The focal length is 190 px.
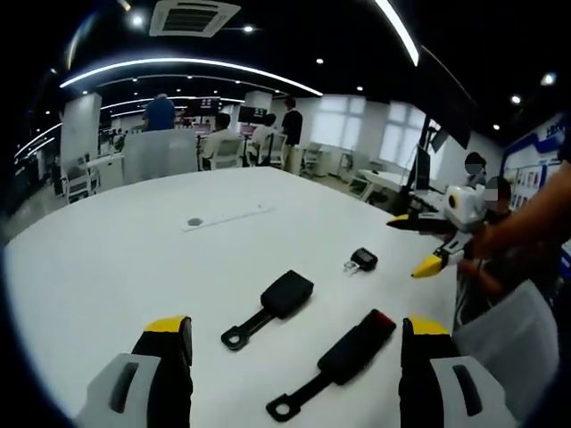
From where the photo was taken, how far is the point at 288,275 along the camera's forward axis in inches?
10.91

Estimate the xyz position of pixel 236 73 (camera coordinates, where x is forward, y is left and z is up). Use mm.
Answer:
(3664, 1526, 4113)

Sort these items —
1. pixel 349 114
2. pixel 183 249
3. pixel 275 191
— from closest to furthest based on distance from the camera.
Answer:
pixel 183 249 < pixel 275 191 < pixel 349 114

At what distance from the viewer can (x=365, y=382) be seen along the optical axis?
0.161m

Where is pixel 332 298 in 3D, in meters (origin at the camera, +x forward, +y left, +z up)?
(0.289, -0.063, -0.117)

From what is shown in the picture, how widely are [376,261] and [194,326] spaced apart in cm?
35.7

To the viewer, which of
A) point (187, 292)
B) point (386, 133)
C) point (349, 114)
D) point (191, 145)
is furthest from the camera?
point (349, 114)

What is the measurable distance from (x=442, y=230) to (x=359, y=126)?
455.5 centimetres

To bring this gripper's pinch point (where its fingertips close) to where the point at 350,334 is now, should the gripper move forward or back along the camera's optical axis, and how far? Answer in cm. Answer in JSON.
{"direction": "forward", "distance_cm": 8.5}

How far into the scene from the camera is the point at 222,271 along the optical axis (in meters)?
0.301

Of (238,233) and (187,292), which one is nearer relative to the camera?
(187,292)

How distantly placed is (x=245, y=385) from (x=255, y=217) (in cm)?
40.4

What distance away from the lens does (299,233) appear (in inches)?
18.06

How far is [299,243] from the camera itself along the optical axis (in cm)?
41.8

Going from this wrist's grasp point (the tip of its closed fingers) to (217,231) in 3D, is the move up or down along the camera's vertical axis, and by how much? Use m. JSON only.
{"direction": "up", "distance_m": 0.048}

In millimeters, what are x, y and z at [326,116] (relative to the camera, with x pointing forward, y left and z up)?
(4458, -880, 2997)

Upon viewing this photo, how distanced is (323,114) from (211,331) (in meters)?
5.461

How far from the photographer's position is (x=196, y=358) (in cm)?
16.1

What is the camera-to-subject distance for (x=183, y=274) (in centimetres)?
27.4

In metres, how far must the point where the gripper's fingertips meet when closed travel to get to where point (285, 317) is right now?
0.147

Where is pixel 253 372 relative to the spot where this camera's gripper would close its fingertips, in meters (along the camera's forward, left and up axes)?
(0.049, 0.049, -0.108)

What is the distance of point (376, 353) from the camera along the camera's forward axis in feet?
0.614

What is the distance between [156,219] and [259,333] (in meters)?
0.390

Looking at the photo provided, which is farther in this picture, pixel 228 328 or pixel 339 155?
pixel 339 155

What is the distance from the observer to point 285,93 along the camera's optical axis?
15.752 feet

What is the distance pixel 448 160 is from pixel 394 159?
1.236 meters

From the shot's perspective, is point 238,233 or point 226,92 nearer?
point 238,233
